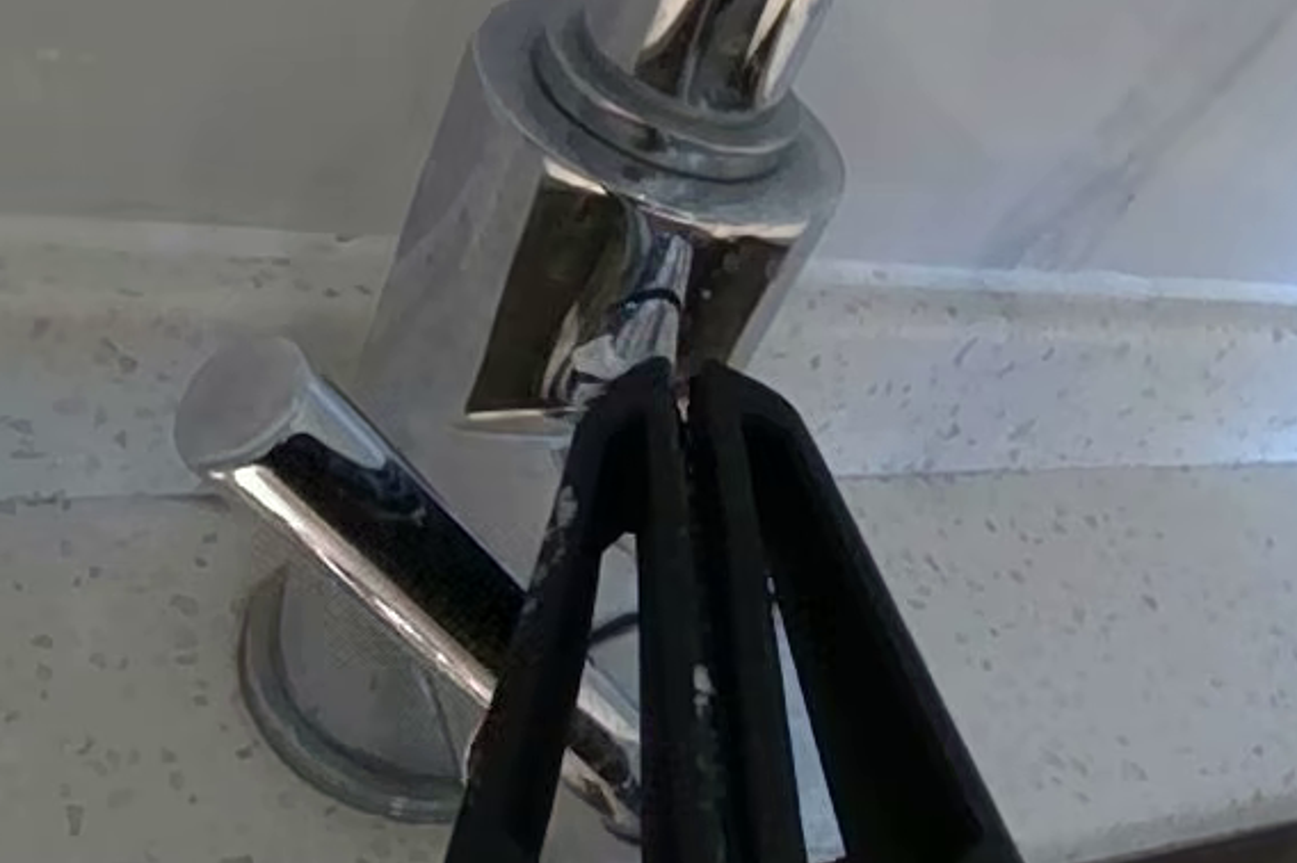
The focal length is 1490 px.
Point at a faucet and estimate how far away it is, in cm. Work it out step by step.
Location: (629, 174)
Opposite edges: (453, 84), (778, 293)
Size in pixels = sqrt((778 - 453)**2 + (293 - 84)**2) = 386 px
Physical size ~ 5.4 cm
Distance from the camera = focal length * physical size / size in pixels = 1490 * 5.4 / 386 = 20.8 cm
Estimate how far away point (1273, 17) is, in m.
0.335
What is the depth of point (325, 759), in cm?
25.2
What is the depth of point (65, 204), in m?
0.248
